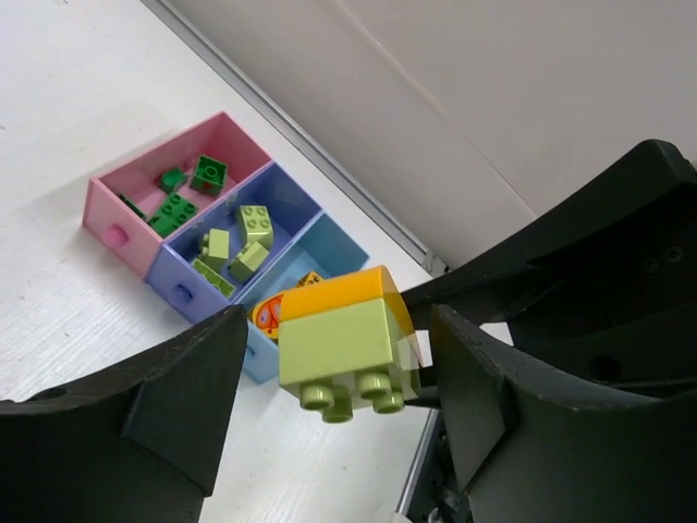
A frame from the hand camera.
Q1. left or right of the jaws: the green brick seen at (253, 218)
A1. left

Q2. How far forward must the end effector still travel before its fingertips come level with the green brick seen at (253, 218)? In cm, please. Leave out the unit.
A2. 25.5

